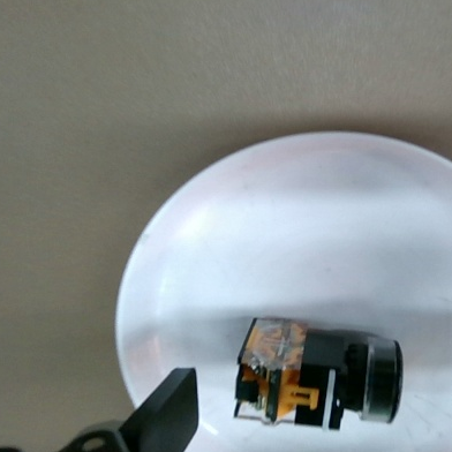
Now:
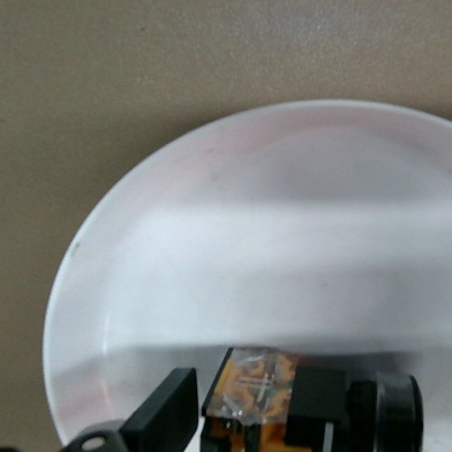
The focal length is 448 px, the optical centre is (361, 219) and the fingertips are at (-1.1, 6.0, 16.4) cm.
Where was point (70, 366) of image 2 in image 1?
[135, 328]
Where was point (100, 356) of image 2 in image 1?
[156, 321]
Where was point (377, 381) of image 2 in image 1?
[368, 343]
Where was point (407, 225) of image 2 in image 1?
[392, 224]
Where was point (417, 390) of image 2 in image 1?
[399, 350]
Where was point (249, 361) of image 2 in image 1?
[270, 328]
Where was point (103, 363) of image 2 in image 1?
[158, 327]
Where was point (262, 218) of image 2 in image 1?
[281, 218]
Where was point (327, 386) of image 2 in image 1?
[330, 346]
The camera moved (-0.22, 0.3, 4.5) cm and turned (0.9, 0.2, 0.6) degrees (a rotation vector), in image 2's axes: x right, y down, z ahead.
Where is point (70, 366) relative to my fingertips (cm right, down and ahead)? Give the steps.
In image 1: (135, 328)
Lens distortion: small
Without the rotation = (135, 328) rotated by (-0.9, -0.2, -0.6) degrees = (133, 338)
Parallax in x = 133 - 70 = 63 px
Pixels from centre = 133 - 361 = -228 px
Depth = (focal length · move right - pixels from centre · move ahead) / parallax = (448 · (-0.22) - (-228) · 4.5) / 63 = (-98.56 - (-1026)) / 63 = 927.44 / 63 = 14.7 cm
Right of the camera = (x - centre x) · depth / focal length = (70 - 361) · 14.7 / 448 = -9.5 cm
Down from the camera = (y - centre y) · depth / focal length = (366 - 219) · 14.7 / 448 = 4.8 cm
Offset = (right, down, depth) - fingertips = (-9.5, 4.8, 14.7) - (-1.1, 6.0, 16.4) = (-8.4, -1.2, -1.7) cm
Between the fingers? no
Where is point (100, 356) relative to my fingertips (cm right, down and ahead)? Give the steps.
In image 1: (156, 321)
Lens distortion: small
Without the rotation = (156, 321) rotated by (-0.9, -0.2, -0.6) degrees = (154, 331)
Parallax in x = 154 - 100 = 54 px
Pixels from centre = 154 - 361 = -207 px
Depth = (focal length · move right - pixels from centre · move ahead) / parallax = (448 · (-0.22) - (-207) · 4.5) / 54 = (-98.56 - (-931.5)) / 54 = 832.94 / 54 = 15.4 cm
Right of the camera ≈ -9.1 cm
Down from the camera ≈ 4.8 cm
Offset = (right, down, depth) - fingertips = (-9.1, 4.8, 15.4) - (-1.1, 6.0, 16.4) = (-8.0, -1.2, -1.0) cm
Between the fingers? no
